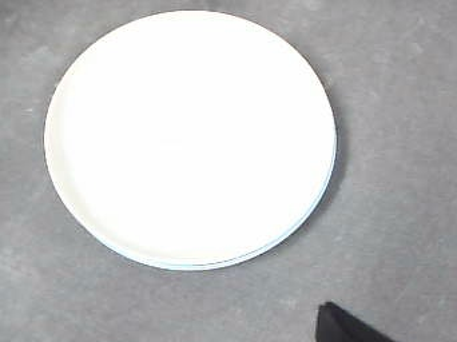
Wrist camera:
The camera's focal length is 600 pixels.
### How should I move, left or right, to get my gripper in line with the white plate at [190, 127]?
right

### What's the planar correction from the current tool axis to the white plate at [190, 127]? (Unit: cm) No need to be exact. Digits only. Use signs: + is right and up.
[3, -6]

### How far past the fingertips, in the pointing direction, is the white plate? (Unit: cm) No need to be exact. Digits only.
34

